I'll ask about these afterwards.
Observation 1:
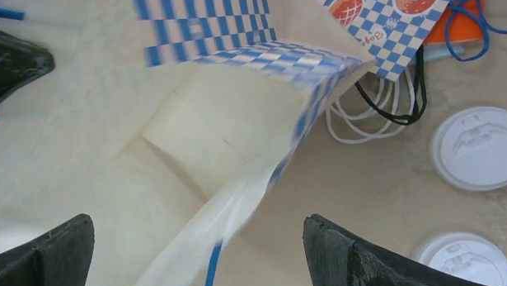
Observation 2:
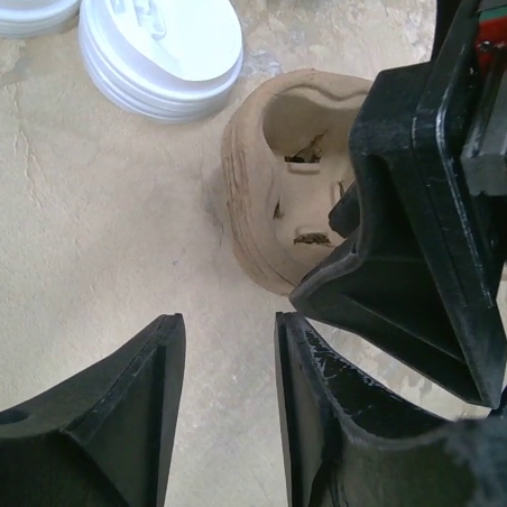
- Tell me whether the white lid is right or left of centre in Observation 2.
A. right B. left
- B.
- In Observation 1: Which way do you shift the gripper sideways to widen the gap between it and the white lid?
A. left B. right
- A.
